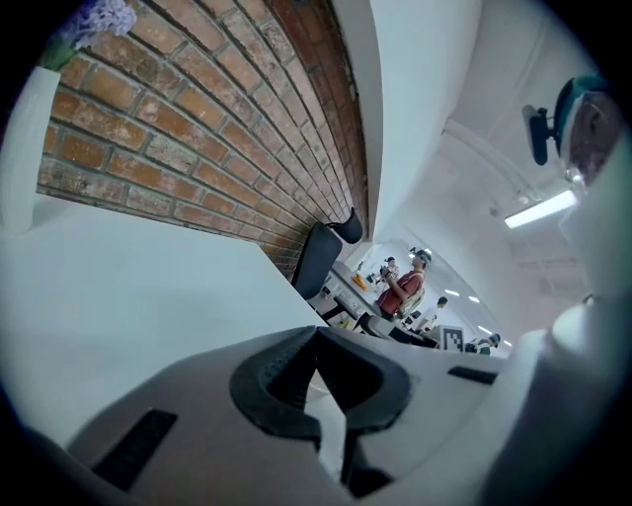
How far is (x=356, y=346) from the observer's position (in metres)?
0.08

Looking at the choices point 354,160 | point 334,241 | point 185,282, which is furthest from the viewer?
point 334,241

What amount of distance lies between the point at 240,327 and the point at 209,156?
1.318 ft

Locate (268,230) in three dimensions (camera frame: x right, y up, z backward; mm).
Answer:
(-217, 103, -650)

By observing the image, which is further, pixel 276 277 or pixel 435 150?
pixel 435 150

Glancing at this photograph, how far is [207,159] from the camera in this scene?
0.28m

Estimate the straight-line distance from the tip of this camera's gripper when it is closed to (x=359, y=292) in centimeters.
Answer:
151.0

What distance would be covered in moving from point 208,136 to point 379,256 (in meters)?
3.88

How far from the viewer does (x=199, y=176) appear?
0.29m

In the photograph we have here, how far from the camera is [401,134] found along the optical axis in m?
0.58

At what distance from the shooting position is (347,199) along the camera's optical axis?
1029mm

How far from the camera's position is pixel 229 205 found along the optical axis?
421 millimetres

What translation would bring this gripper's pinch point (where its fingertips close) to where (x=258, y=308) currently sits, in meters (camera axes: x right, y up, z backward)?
(-0.152, -0.084, -0.234)

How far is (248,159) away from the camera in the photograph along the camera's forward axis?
363mm

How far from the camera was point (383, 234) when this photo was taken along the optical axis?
9.980 ft

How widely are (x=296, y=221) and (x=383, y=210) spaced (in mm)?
1211

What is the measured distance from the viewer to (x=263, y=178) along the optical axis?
1.460 feet

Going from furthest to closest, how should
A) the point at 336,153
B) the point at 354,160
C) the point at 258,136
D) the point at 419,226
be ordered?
the point at 419,226
the point at 354,160
the point at 336,153
the point at 258,136

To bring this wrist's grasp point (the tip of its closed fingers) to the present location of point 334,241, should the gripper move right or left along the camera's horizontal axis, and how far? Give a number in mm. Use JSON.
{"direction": "right", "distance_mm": 117}

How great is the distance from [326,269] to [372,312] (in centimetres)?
68.5

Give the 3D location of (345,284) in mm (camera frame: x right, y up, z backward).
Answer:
(288, -306, -1459)

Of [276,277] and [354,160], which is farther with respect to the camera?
[354,160]

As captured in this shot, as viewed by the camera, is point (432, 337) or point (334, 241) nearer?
point (432, 337)

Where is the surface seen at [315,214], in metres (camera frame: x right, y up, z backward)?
(-0.005, 0.228, -0.861)

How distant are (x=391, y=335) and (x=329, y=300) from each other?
293.4 cm

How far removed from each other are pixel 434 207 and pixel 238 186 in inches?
139.53

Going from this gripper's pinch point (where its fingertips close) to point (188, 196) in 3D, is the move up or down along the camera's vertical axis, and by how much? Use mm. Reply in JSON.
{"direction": "up", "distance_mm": 203}
